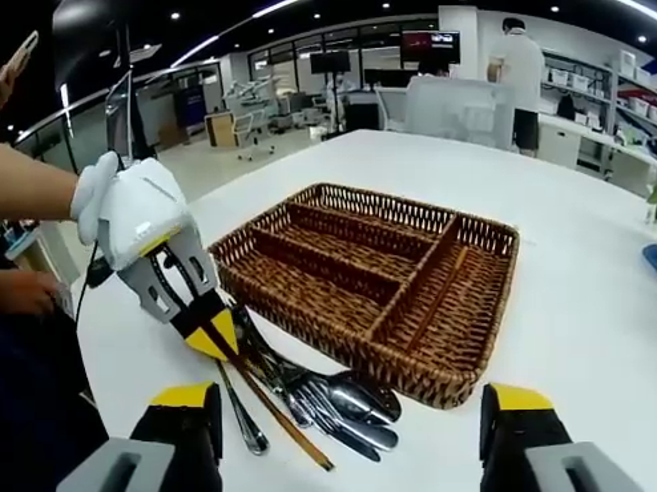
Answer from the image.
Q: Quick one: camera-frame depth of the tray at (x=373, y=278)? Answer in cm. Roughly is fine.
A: Roughly 30cm.
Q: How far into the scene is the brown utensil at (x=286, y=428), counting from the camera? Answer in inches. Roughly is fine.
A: Roughly 8in.
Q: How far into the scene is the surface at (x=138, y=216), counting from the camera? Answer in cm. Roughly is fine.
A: Roughly 15cm.
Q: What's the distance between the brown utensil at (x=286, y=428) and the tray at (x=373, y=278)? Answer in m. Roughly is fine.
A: Roughly 0.18m.
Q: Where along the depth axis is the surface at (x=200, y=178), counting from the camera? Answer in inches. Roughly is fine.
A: Roughly 133in.
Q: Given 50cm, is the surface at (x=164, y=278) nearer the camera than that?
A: Yes.
